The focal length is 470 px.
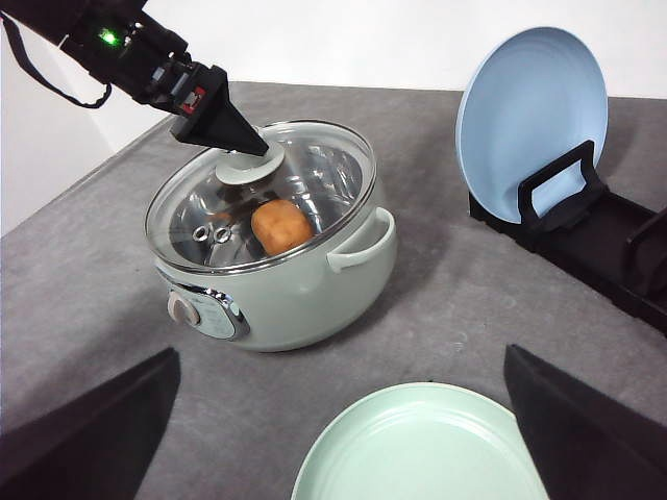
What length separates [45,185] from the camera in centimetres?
137.8

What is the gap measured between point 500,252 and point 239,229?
29.6 centimetres

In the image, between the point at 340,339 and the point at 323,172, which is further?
the point at 323,172

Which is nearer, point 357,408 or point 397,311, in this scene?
point 357,408

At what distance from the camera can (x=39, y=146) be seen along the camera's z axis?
1341mm

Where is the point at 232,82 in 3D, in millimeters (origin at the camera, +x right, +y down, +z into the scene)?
(-249, -376, 1072)

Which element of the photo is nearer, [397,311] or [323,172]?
[397,311]

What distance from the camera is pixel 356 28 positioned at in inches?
32.97

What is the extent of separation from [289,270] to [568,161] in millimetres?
321

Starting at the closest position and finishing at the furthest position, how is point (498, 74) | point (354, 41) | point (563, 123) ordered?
point (498, 74) < point (563, 123) < point (354, 41)

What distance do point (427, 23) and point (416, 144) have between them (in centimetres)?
21.2

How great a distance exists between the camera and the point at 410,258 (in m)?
0.55

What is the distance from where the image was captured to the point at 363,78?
2.950ft

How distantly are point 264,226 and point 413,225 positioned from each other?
0.19 meters

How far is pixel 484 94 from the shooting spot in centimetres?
47.3

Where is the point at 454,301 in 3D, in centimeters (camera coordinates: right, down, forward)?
(11.7, 5.5, 49.0)

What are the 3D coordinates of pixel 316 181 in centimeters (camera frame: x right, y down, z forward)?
(-3.1, -7.8, 55.2)

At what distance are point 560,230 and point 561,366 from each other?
0.16m

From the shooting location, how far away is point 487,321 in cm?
46.4

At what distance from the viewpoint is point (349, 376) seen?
0.45 metres

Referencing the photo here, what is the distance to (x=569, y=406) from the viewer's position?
92 mm

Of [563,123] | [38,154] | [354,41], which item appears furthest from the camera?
[38,154]

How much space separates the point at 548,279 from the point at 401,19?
20.54 inches
